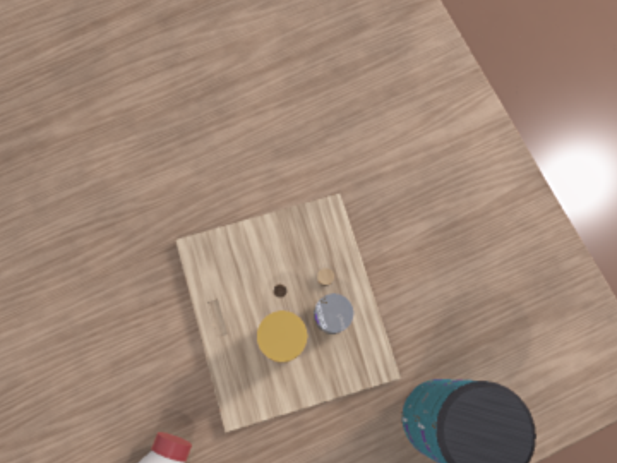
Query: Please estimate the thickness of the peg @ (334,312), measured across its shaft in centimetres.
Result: 3.3
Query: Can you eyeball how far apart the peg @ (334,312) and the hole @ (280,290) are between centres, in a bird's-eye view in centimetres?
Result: 5.1
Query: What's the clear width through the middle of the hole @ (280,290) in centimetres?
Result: 1.2
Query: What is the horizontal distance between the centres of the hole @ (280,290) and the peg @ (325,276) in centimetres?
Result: 4.2
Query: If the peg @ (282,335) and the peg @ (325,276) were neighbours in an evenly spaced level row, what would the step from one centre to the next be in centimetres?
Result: 6.7
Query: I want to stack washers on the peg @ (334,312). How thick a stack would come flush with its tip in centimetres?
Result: 2.4
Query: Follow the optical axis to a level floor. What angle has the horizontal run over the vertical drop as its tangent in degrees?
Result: 14
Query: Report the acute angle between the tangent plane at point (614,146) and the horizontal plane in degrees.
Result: 0
